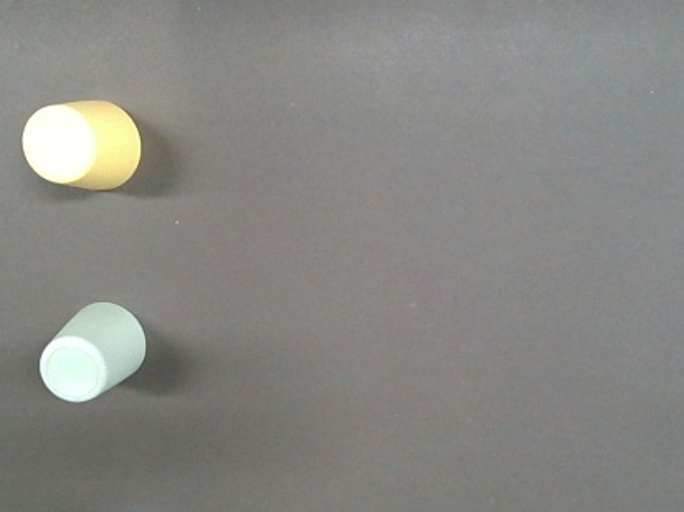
**What's the grasp width for the yellow cup (metres)?**
0.065 m

**what depth is the yellow cup at
In metres, please.**
0.471 m

